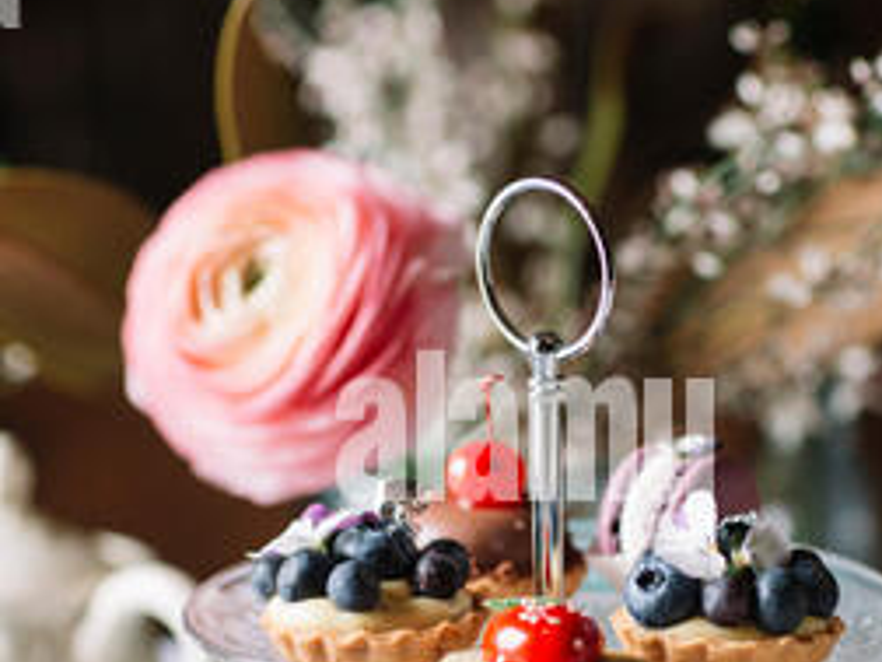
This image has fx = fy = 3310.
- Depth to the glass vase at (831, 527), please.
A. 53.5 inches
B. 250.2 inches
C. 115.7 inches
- A
